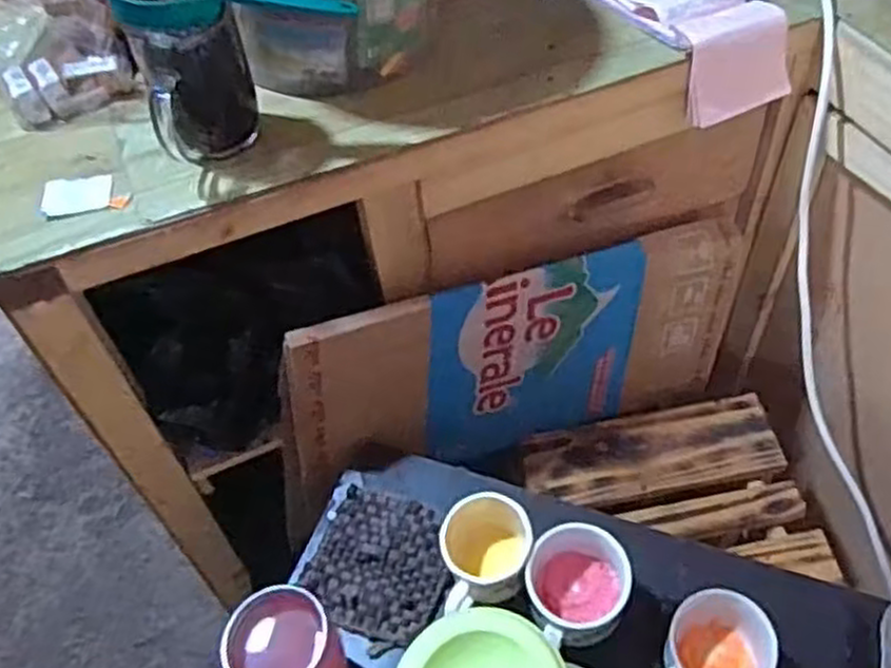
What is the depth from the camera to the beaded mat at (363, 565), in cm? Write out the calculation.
Edges: (414, 500), (351, 634)
Physical size parallel to the image plane ≈ 13.5 cm
Size in the image = √((414 - 351)² + (634 - 500)²) = 148 px
Focal length ≈ 790 px
Depth = focal length · physical size / size in the image = 790 · 13.5 / 148 = 72.1 cm
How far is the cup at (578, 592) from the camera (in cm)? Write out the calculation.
Edges: (578, 522), (578, 648)
Physical size parallel to the image plane ≈ 10.8 cm
Size in the image = 648 - 522 = 126 px
Depth = focal length · physical size / size in the image = 790 · 10.8 / 126 = 67.7 cm
